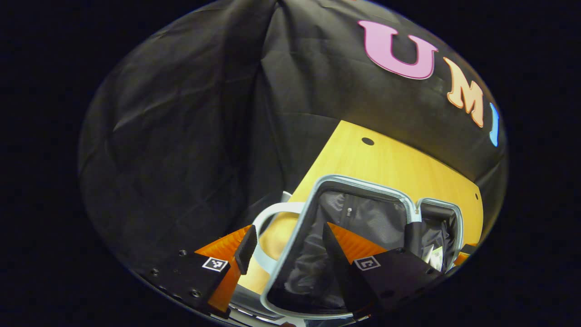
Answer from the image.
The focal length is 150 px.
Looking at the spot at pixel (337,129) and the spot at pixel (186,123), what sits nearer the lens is the spot at pixel (186,123).
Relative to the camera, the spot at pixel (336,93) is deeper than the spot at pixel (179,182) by 127 millimetres.
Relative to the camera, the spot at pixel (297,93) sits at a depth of 604 millimetres.
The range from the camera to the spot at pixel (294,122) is 713 millimetres.
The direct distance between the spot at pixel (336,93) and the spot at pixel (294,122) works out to 274 millimetres.
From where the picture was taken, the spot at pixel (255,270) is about 180 millimetres away.
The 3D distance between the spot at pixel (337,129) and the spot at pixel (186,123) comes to 574 millimetres.
